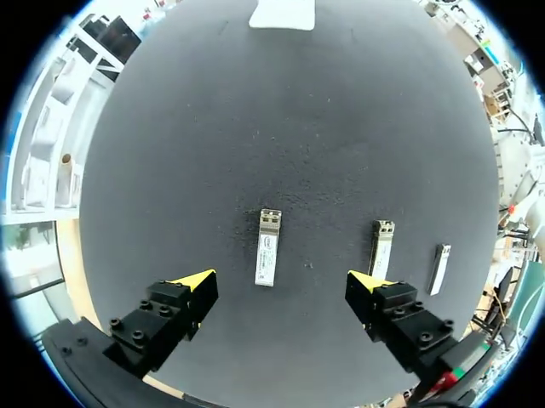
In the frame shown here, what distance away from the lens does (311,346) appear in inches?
4.97

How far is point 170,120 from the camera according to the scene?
0.130m

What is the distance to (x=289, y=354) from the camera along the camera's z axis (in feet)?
0.414

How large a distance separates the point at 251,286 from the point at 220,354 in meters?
0.094

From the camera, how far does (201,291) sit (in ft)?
0.273

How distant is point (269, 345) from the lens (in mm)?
126

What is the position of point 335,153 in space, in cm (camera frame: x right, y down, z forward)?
(4.2, -4.2, 12.9)

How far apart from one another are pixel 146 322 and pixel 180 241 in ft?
0.302

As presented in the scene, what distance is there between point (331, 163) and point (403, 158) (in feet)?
0.236

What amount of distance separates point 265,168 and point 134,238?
143mm

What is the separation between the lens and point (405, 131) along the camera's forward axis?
13.0 centimetres

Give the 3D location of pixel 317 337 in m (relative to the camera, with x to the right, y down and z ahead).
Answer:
(0.032, 0.115, 0.126)

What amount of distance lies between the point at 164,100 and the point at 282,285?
0.683ft

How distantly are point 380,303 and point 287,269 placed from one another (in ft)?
0.252

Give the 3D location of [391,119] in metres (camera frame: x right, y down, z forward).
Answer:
(0.103, -0.083, 0.130)

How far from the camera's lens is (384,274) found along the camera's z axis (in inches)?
4.78

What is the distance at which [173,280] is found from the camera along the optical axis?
0.127 metres

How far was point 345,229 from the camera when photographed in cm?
12.8
